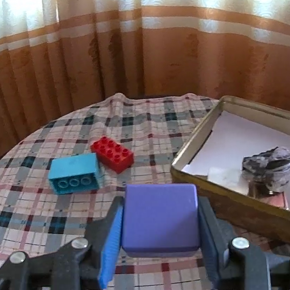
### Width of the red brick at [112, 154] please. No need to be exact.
~39 millimeters

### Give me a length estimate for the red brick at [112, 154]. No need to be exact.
~68 millimeters

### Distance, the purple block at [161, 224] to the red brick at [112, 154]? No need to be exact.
~207 millimeters

